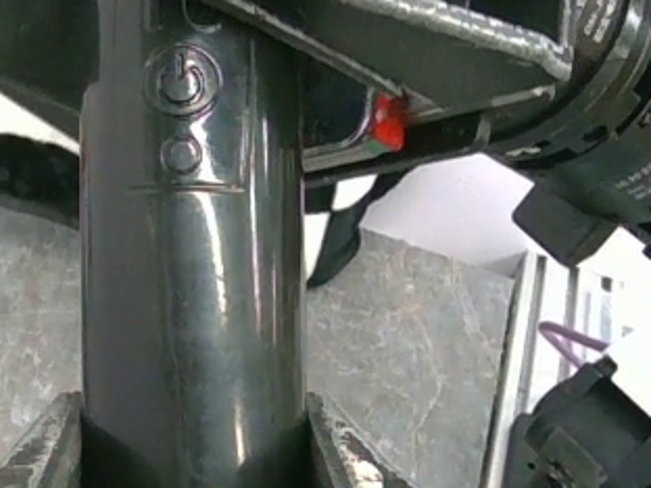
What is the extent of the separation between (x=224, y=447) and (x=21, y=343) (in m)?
0.55

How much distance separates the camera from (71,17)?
15.6 cm

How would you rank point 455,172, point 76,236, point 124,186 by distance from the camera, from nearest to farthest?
point 124,186, point 76,236, point 455,172

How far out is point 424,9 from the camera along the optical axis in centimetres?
12.0

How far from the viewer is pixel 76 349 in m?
0.63

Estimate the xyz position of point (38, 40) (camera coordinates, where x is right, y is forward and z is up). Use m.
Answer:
(-0.049, 0.152, 0.035)

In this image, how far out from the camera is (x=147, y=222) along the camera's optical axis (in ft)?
0.39

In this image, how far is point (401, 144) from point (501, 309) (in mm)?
627

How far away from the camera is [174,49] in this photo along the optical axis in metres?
0.12

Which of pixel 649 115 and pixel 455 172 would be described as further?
pixel 455 172

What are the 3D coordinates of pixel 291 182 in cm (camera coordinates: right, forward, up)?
(-0.5, 12.8, 0.9)

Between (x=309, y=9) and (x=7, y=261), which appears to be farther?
(x=7, y=261)

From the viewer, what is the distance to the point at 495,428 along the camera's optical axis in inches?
26.49

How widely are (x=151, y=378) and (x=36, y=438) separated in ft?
0.06

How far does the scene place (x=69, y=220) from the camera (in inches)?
28.80

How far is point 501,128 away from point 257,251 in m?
0.10

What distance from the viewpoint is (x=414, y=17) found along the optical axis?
0.12 metres

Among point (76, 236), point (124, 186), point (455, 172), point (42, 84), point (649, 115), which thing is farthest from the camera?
point (455, 172)

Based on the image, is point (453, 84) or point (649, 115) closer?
point (453, 84)

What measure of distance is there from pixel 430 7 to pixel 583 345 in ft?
2.21

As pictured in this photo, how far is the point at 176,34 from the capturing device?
0.399 feet

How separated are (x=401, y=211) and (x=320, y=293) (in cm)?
13.2

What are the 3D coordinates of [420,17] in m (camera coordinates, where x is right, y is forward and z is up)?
(0.012, 0.120, 0.029)
